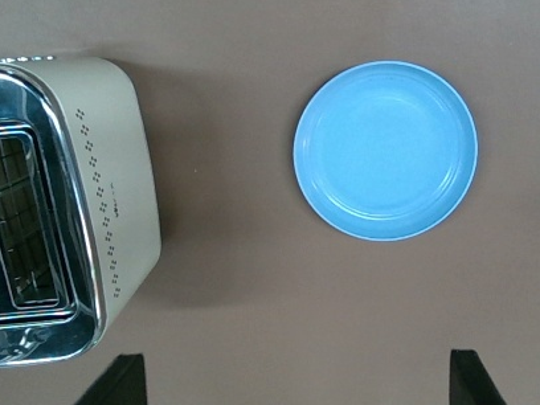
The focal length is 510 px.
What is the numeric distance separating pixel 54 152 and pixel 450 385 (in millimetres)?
349

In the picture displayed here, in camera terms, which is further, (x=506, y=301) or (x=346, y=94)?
(x=506, y=301)

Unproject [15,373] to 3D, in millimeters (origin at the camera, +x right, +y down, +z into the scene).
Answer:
(-312, 210, 690)

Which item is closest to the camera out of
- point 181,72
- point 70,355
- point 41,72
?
point 41,72

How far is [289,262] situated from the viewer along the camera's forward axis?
2.016ft

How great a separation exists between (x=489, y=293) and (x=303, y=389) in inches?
10.35

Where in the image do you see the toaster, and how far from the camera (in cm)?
(106, 188), 46.2 cm

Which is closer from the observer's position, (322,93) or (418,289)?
(322,93)

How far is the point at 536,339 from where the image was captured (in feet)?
2.028

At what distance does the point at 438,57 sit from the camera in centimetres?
52.6

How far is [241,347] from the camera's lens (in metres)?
0.655

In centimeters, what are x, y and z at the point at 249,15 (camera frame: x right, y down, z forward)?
(-2.1, -19.7, 53.2)

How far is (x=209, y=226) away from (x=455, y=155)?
291mm

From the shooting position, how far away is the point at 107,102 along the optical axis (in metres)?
0.486

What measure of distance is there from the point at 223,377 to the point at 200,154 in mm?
288

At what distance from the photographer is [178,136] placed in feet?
1.901

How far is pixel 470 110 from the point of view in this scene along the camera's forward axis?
540mm

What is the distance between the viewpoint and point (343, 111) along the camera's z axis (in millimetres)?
546
